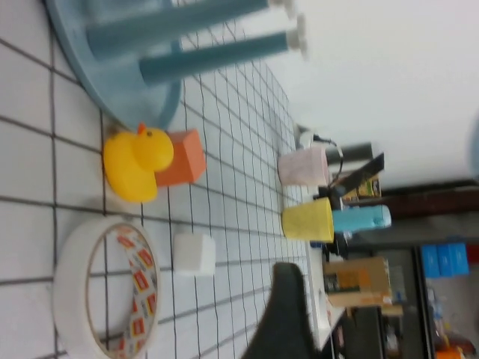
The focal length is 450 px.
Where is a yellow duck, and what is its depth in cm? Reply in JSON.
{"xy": [135, 160], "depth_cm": 31.4}
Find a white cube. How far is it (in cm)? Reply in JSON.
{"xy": [195, 253], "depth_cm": 39.3}
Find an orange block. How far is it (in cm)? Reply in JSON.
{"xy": [183, 156], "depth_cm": 36.4}
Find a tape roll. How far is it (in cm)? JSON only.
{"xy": [105, 287], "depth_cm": 29.9}
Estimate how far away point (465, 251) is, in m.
2.264
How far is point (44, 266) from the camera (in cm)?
25.0
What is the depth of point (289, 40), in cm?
34.9
